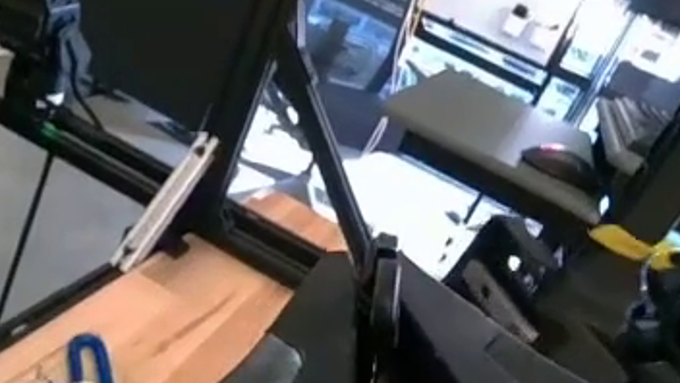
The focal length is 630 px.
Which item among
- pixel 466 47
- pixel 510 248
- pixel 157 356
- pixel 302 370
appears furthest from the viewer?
pixel 466 47

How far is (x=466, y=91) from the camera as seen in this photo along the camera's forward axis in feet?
3.961

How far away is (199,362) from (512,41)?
2.428m

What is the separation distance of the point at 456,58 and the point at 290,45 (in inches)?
89.13

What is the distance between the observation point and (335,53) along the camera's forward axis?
2461 millimetres

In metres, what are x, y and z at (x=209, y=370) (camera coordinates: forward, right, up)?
(0.486, -0.102, -0.139)

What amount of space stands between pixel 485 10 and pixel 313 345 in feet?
8.931

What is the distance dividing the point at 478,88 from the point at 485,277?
3.501ft

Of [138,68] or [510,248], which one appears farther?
[138,68]

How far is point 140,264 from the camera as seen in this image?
567mm

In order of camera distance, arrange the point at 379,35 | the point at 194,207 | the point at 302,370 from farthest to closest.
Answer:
1. the point at 379,35
2. the point at 194,207
3. the point at 302,370

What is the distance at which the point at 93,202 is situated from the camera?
6.890ft

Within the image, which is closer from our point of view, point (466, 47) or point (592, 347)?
point (592, 347)

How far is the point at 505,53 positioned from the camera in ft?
8.761

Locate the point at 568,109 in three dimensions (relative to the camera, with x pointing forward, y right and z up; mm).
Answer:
(2723, 977, 354)

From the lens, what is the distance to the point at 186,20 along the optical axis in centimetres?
245.0

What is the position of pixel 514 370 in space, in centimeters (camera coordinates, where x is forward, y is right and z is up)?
(6.6, 1.8, -1.9)

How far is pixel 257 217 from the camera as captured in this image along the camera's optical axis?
2.239 ft

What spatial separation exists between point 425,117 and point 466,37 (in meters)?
1.840

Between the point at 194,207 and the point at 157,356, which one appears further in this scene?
the point at 194,207

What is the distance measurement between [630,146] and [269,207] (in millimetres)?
525

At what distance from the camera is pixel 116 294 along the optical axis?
1.701 feet

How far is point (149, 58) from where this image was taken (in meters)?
2.532
